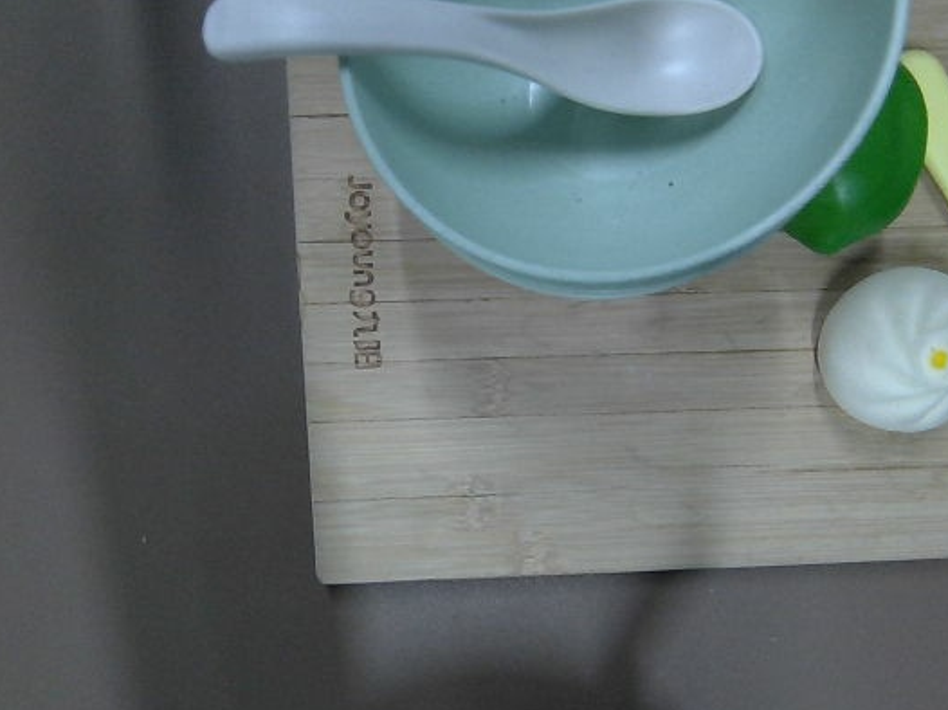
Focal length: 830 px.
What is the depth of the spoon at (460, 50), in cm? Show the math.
Real size ≈ 15.0 cm
Edges: (206, 45), (761, 56)
Size in pixels = √((761 − 206)² + (56 − 45)²) = 555 px
Distance = focal length × real size / size in pixels = 830 × 15.0 / 555 = 22.4 cm
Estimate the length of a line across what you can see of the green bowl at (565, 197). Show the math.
Real size ≈ 12.2 cm
Edges: (352, 118), (873, 118)
Size in pixels = 873 − 352 = 521 px
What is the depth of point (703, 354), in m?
0.317
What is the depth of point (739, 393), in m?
0.319
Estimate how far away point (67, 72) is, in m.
0.308
